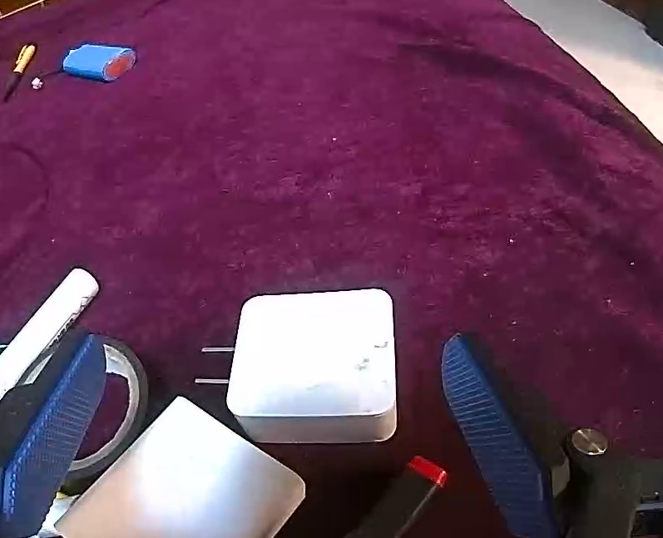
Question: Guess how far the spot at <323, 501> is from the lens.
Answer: ~14.7 centimeters

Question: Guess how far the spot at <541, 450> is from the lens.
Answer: ~7.7 centimeters

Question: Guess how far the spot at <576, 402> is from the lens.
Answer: ~15.4 centimeters

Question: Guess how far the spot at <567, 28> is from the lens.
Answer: ~177.8 centimeters

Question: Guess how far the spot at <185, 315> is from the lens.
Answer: ~20.2 centimeters

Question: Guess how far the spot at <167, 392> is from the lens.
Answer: ~17.9 centimeters

